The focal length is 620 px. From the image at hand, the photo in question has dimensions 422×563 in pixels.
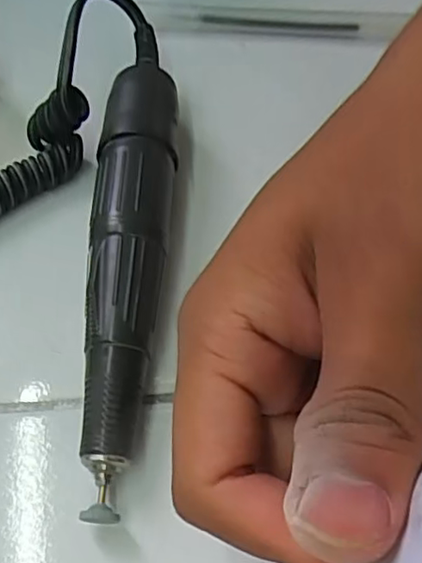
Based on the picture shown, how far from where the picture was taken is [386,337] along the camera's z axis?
0.122 meters

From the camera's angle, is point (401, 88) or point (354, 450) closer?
point (354, 450)

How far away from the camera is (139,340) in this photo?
0.184m

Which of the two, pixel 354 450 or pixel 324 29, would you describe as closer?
pixel 354 450

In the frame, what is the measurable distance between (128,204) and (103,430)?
0.074 meters

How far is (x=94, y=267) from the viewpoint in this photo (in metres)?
0.191

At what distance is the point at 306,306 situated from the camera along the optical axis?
0.137 meters

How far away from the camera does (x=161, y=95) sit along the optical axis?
23.1 cm

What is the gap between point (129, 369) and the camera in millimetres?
181

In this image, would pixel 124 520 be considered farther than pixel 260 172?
No

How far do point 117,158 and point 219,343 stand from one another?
0.328ft

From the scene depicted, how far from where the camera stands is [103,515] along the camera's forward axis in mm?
164

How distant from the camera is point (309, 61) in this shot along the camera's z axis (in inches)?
11.25

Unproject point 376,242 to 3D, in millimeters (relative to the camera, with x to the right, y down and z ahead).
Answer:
(32, -7, 127)

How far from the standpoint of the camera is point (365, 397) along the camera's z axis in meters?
0.117

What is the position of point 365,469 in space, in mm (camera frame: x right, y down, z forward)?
(27, 33, 109)

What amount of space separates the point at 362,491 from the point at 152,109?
0.160 meters

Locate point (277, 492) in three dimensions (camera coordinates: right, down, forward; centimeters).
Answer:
(1.4, 4.5, 12.9)

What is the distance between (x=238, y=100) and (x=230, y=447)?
0.179 m

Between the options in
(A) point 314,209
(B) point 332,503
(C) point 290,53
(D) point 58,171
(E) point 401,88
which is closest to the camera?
(B) point 332,503

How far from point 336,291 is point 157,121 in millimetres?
118

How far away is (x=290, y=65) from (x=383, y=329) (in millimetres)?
191

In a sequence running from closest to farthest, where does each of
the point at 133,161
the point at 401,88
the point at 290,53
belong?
the point at 401,88 → the point at 133,161 → the point at 290,53
